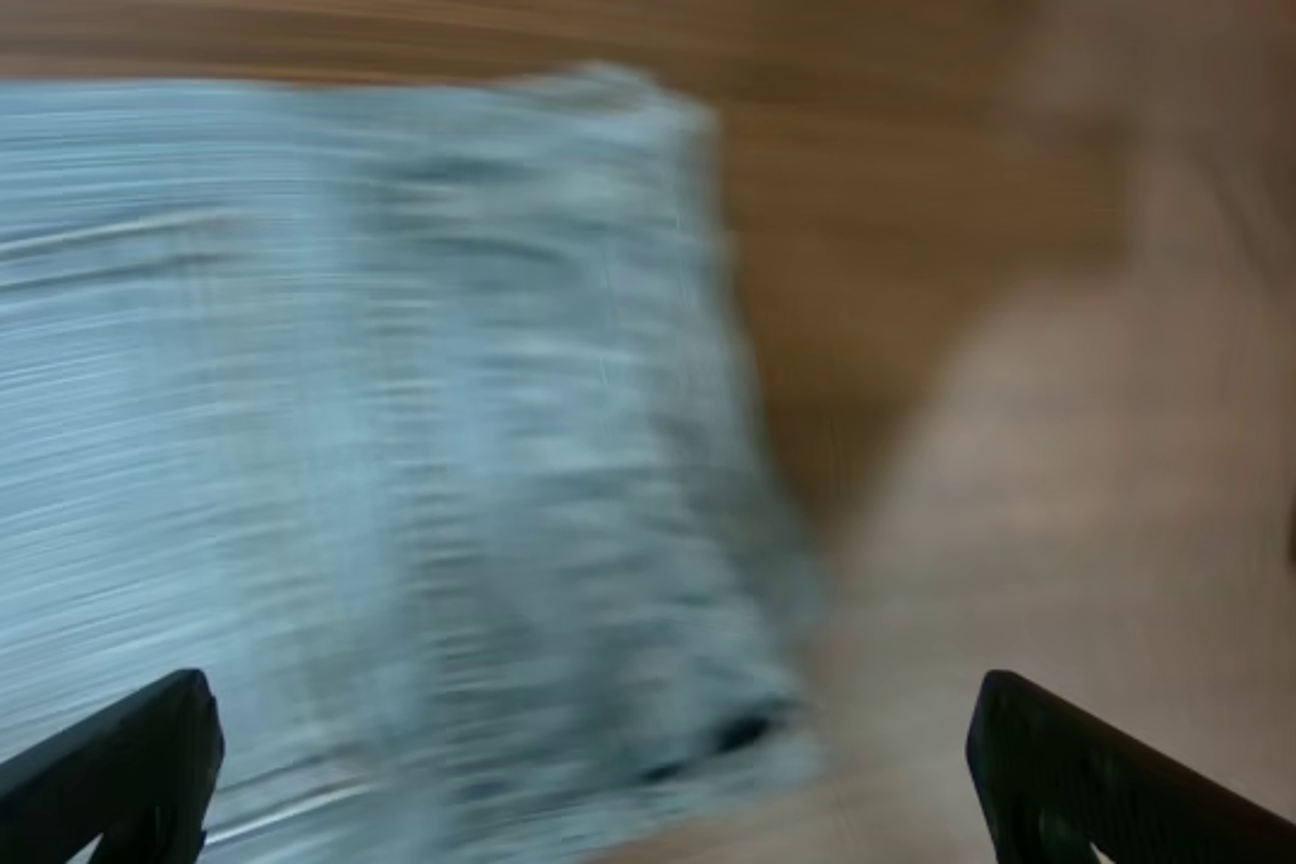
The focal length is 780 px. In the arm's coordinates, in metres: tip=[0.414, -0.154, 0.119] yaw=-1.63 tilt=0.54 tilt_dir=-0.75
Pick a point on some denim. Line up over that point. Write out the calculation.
Denim: pixel (294, 382)
Where the gripper would land: (430, 533)
Gap right in the image ≈ -0.034 m
Gap up in the image ≈ 0.041 m
Image right, in the arm's axes = (cos(yaw), sin(yaw)) = (cos(-1.63), sin(-1.63)) = (-0.059, -0.998)
Image up, in the arm's axes = (-sin(yaw), cos(yaw)) = (0.998, -0.059)
Move = gap right × image right + gap up × image up = -0.034 × (-0.059, -0.998) + 0.041 × (0.998, -0.059) = (0.043, 0.032) m
Goal = tip + move = (0.414, -0.154) + (0.043, 0.032) = (0.457, -0.122) m
Length of the move = √(0.043² + 0.032²) = 0.054 m
Lined up before moving (within 0.02 m)? 0.054 ≥ 0.02, so no
